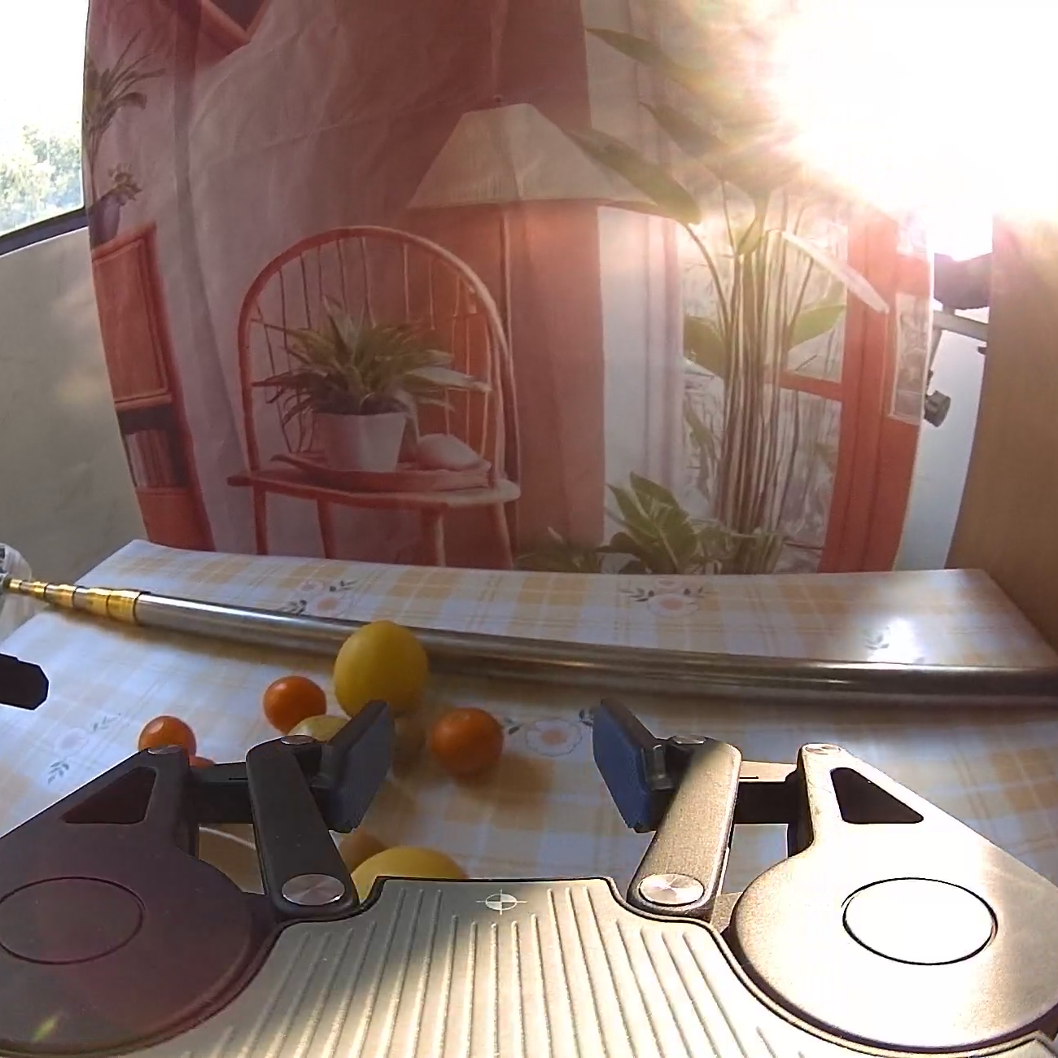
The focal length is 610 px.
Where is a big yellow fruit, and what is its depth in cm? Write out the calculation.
Pixel: (383, 659)
Edge pixels: (334, 669), (427, 666)
Span in the image = sqrt((427 - 334)**2 + (669 - 666)**2) = 93 px
Actual span ~ 5.3 cm
Distance = focal length * actual span / span in the image = 610 * 5.3 / 93 = 34.8 cm
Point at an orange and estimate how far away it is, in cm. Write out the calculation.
Pixel: (465, 740)
Edge pixels: (437, 760), (497, 720)
Span in the image = sqrt((497 - 437)**2 + (760 - 720)**2) = 72 px
Actual span ~ 3.7 cm
Distance = focal length * actual span / span in the image = 610 * 3.7 / 72 = 31.3 cm
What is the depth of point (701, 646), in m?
0.395
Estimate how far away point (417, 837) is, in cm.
27.4
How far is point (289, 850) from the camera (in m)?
0.064
